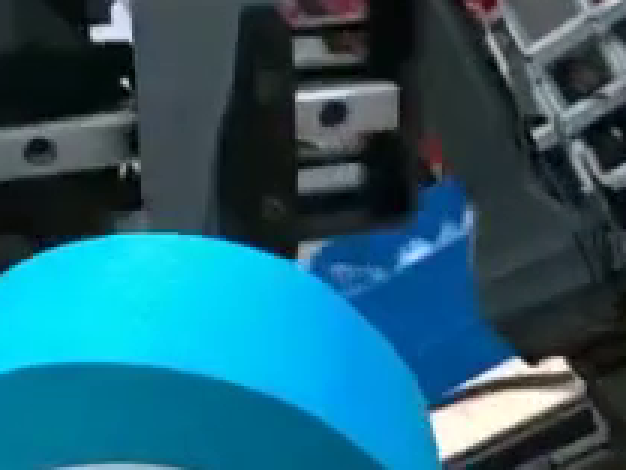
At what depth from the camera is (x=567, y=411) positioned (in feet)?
2.058

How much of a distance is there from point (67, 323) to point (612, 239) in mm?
498

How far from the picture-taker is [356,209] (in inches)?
8.48

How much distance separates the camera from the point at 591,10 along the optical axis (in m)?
2.135

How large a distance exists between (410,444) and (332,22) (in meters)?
0.134

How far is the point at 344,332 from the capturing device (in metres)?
0.092

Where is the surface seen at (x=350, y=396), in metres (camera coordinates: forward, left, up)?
(0.084, -0.003, -0.014)

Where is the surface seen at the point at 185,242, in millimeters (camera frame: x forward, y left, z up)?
(95, 13, -1)

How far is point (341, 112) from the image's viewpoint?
0.680 feet

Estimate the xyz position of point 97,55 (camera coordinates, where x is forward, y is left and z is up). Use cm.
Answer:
(19.1, 4.2, 3.4)

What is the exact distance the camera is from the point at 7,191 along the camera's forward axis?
19.2cm

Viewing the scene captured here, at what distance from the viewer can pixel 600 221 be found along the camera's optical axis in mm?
545

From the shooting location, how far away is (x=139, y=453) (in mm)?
78

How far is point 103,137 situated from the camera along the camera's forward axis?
0.618ft
